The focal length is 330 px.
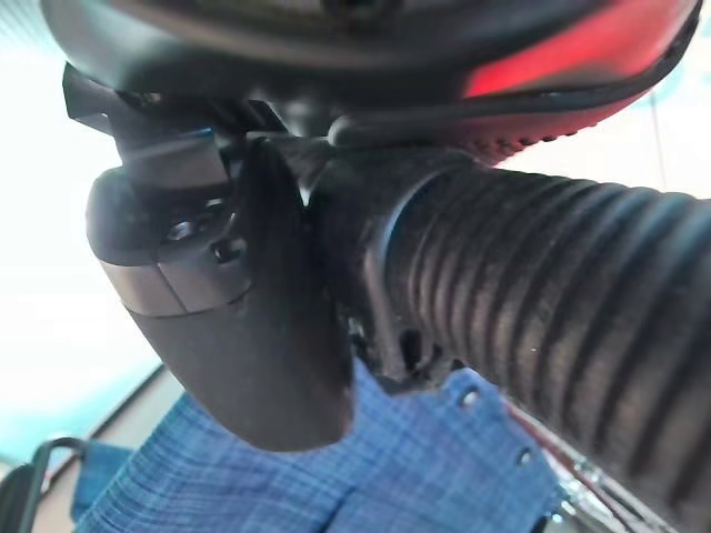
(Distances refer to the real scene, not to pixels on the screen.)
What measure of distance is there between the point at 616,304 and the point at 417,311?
2.8 centimetres

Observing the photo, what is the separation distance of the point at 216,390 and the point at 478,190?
6.5cm

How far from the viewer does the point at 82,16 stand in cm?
4.4

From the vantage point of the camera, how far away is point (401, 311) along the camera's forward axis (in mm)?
64

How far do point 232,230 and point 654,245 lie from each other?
6.2 cm

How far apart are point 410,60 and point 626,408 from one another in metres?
0.054

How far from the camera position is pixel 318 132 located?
64 millimetres

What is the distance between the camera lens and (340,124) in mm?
60

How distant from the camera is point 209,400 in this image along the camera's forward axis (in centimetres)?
7.3

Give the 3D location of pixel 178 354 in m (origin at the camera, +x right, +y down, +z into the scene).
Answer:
(-0.034, 0.015, 0.066)

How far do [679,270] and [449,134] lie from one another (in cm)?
4.0

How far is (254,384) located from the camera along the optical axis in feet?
0.233

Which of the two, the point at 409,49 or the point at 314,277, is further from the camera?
the point at 314,277

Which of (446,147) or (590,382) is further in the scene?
(446,147)

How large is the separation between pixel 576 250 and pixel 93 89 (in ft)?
0.260

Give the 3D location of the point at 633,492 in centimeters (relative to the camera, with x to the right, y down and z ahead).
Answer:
(4.1, 3.1, 4.8)

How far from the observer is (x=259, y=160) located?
0.213 feet

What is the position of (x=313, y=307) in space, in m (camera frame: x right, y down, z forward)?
(-0.009, 0.006, 0.071)

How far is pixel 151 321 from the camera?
0.061 m

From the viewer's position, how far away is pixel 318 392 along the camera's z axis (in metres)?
0.077
